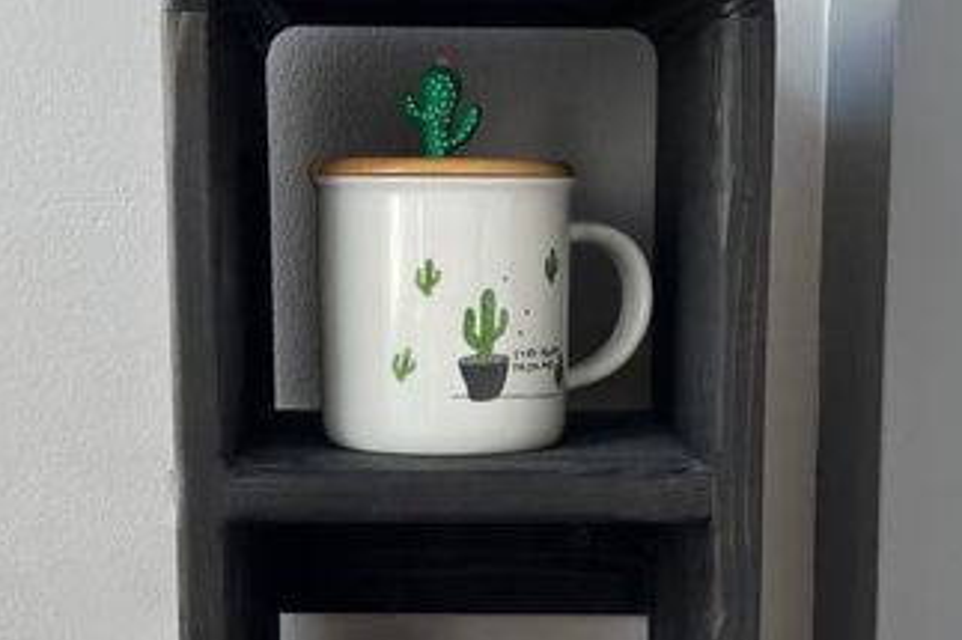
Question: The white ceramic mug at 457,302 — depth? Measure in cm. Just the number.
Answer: 92.4

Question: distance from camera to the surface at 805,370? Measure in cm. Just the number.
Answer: 106.6

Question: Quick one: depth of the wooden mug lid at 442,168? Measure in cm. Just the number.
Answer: 92.2

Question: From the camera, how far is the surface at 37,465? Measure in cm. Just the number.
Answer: 106.1

